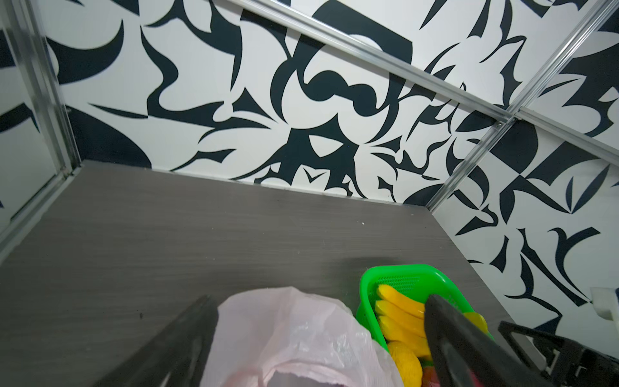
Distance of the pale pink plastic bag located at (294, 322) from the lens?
9.8 inches
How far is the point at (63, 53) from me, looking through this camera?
15.9 inches
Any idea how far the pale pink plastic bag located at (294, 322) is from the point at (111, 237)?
15.3 inches
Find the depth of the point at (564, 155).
24.7 inches
